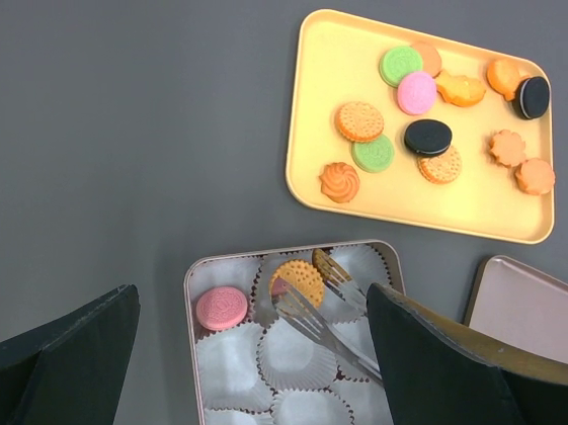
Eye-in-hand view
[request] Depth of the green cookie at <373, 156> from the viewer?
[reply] ~40.0 centimeters.
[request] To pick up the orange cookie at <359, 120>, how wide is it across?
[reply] ~5.0 centimeters.
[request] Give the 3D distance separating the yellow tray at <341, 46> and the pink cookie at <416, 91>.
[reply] ~9.3 centimeters.
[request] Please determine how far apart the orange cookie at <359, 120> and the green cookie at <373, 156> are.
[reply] ~3.8 centimeters.
